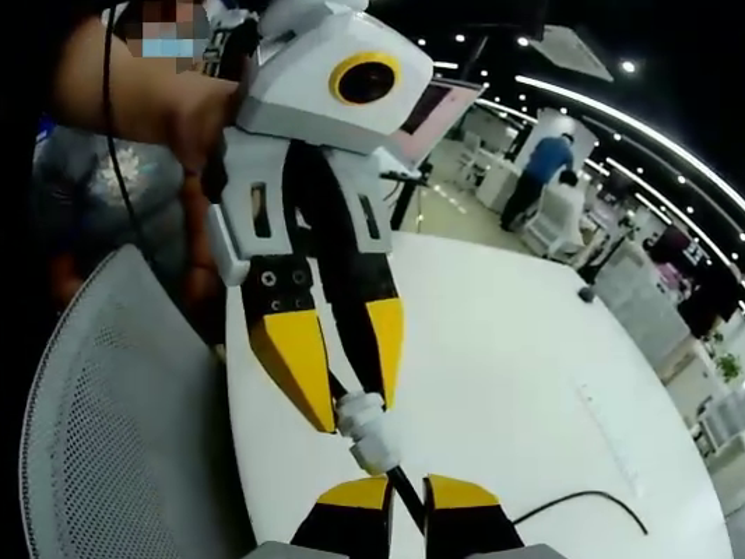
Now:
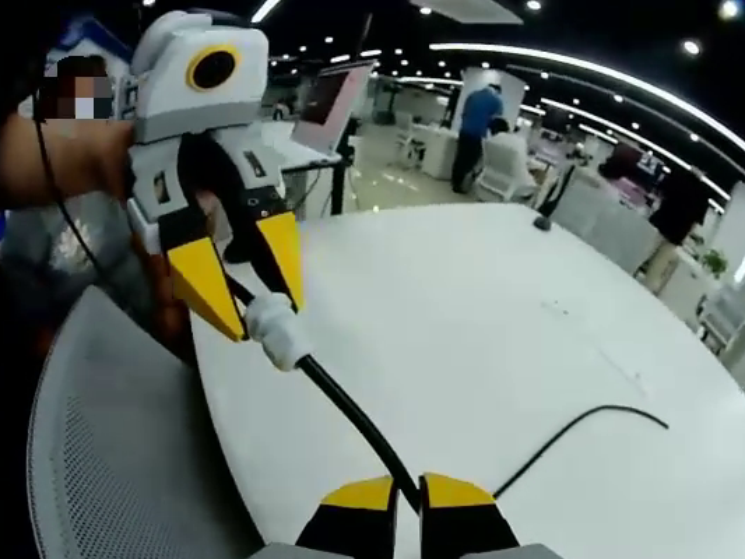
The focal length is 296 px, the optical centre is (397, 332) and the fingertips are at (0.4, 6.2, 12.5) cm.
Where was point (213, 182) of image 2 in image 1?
[315, 212]
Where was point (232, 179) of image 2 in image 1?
[342, 224]
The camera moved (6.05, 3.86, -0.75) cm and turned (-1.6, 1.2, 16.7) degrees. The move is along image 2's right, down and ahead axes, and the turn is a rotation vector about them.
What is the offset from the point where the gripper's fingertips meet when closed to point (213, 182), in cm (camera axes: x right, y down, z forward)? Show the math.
Match in image 1: (315, 212)
Lens distortion: too large to triangulate
Estimated depth: about 14.3 cm
Right of the camera: about -11.7 cm
Down from the camera: about -9.6 cm
Offset = (right, down, depth) - fingertips = (-11.7, -9.6, 14.3) - (0.4, 6.2, 12.5) = (-12.1, -15.8, 1.8) cm
Would closing now pinch that exact spot? no
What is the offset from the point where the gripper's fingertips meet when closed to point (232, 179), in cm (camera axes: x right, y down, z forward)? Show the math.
Match in image 1: (342, 224)
Lens distortion: too large to triangulate
Estimated depth: about 13.6 cm
Right of the camera: about -9.6 cm
Down from the camera: about -8.9 cm
Offset = (right, down, depth) - fingertips = (-9.6, -8.9, 13.6) - (0.4, 6.2, 12.5) = (-10.0, -15.1, 1.1) cm
Would closing now pinch that exact spot? no
